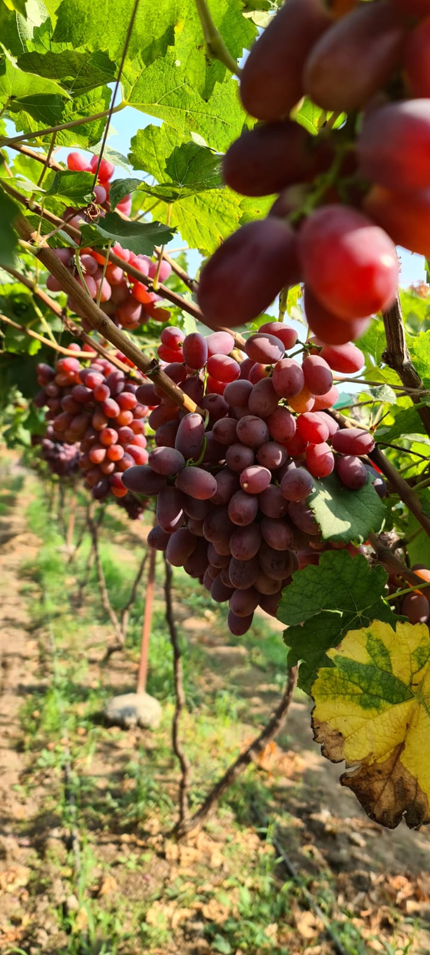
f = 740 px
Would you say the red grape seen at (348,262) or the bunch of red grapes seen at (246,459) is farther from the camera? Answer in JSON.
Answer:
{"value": "bunch of red grapes"}
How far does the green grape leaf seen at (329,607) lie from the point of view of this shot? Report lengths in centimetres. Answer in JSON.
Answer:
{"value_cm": 44.7}
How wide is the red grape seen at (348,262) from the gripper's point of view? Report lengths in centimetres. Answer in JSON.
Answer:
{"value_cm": 2.4}
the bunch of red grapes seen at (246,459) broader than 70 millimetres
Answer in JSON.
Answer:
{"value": true}
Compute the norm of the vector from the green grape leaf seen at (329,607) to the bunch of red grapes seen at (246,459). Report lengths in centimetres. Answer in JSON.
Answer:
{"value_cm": 10.3}
